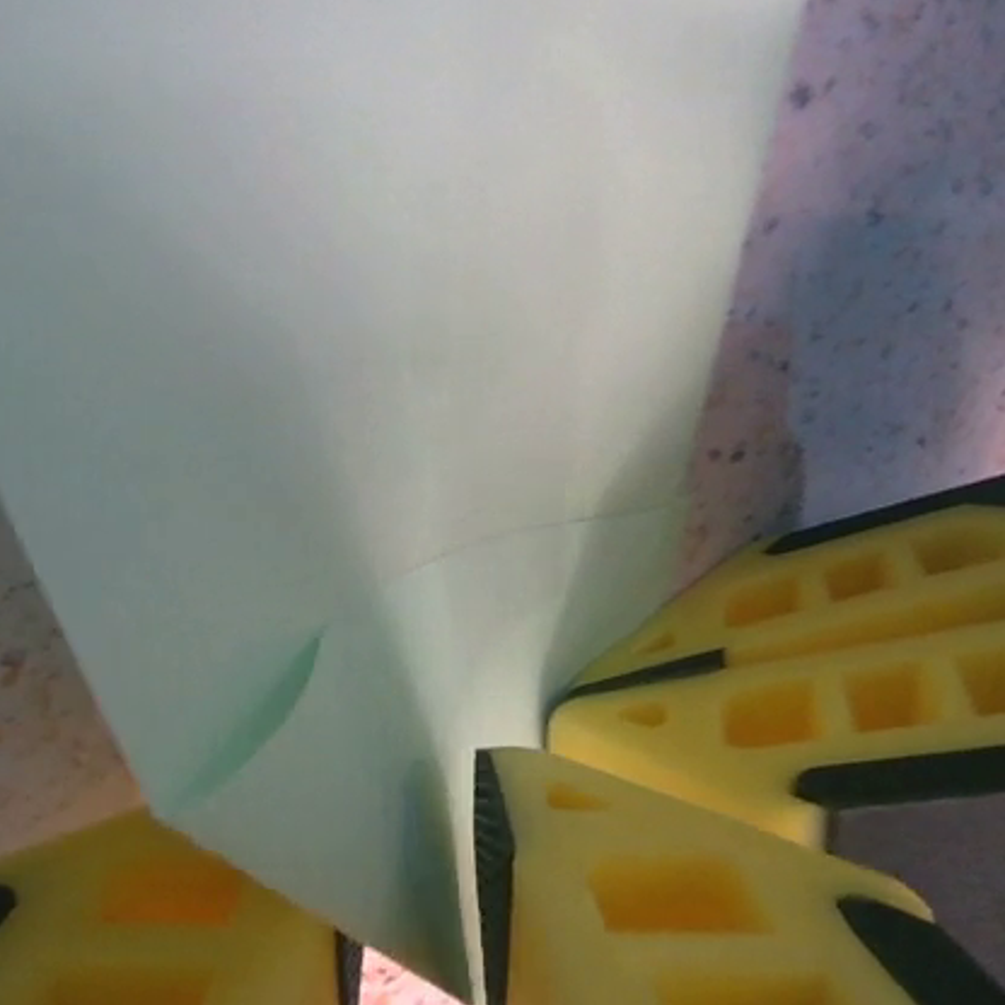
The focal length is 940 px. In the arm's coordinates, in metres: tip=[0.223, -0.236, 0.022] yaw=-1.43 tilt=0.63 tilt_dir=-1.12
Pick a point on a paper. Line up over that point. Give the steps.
Paper: pixel (310, 196)
Going straight down, the gripper lands at: (423, 788)
Offset right in the image ≈ -0.004 m
Offset up in the image ≈ 0.056 m
Image right, in the arm's axes = (cos(yaw), sin(yaw)) = (cos(-1.43), sin(-1.43)) = (0.140, -0.990)
Image up, in the arm's axes = (-sin(yaw), cos(yaw)) = (0.990, 0.140)
Move = offset right · image right + offset up · image up = -0.004 · (0.140, -0.990) + 0.056 · (0.990, 0.140) = (0.055, 0.012) m
Goal = tip + move = (0.223, -0.236) + (0.055, 0.012) = (0.278, -0.224) m
Distance to move = √(0.055² + 0.012²) = 0.056 m
Lined up to begin with (within 0.02 m)? 0.056 ≥ 0.02, so no
